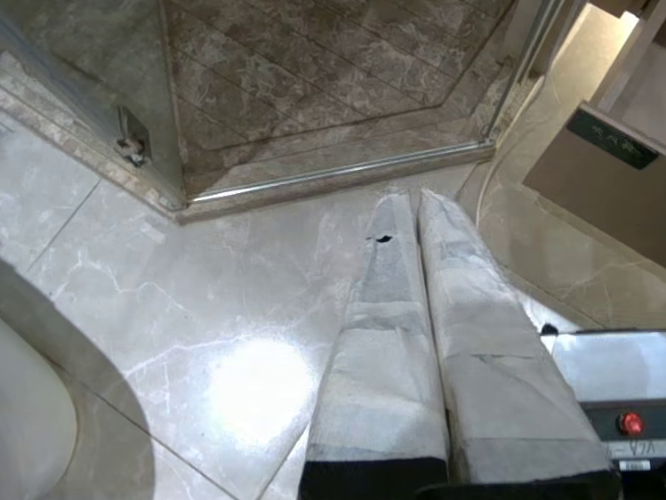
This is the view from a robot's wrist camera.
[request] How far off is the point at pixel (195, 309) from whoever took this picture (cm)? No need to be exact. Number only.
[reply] 97
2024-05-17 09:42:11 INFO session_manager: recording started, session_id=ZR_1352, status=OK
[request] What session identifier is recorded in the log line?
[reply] ZR_1352
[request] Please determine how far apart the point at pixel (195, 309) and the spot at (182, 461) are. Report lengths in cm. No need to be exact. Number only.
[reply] 24
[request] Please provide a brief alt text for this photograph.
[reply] Robot gripper above a tiled bathroom floor
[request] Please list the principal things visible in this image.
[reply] The image shows two wrapped gripper fingers, a marble-patterned tiled floor, a glass shower enclosure, a curved white object, a brown panel with a dark green label, and a device with a red button.
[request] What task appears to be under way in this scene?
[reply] Possibly moving through or working in a bathroom
